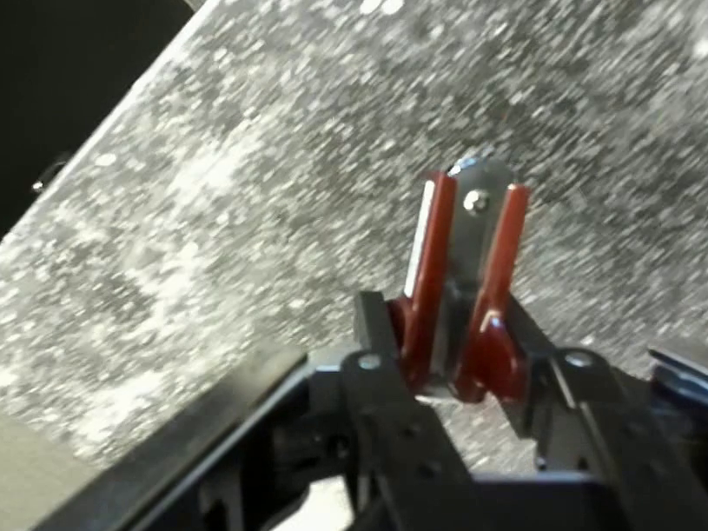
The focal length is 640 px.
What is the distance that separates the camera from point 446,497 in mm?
85

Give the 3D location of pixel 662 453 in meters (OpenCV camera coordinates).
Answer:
(0.046, 0.028, 0.096)

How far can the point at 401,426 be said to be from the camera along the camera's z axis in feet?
0.344

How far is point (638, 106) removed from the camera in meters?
0.242

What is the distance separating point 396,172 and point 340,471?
5.83 inches

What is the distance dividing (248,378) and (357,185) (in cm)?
13.9

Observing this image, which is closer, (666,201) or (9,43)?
(666,201)

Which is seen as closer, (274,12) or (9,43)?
(274,12)

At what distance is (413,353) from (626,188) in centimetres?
15.9

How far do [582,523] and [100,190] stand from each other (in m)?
0.208

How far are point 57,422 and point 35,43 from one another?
0.277 m

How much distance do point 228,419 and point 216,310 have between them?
16.5 centimetres

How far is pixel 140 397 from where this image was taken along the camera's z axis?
286 mm

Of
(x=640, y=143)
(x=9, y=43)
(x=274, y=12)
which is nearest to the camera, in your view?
(x=274, y=12)

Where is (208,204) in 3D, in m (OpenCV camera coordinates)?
(-0.056, -0.024, 0.245)

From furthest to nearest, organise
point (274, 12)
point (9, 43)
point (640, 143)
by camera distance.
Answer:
point (9, 43) > point (640, 143) > point (274, 12)

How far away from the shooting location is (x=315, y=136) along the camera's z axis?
23.7 cm

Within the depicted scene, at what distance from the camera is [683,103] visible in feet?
0.794

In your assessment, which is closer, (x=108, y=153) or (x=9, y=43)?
(x=108, y=153)

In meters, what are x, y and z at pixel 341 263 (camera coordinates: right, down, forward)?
(-0.005, -0.001, 0.261)

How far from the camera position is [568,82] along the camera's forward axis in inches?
9.27

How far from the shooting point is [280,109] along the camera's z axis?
23.2cm

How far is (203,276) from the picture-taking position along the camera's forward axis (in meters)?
0.259
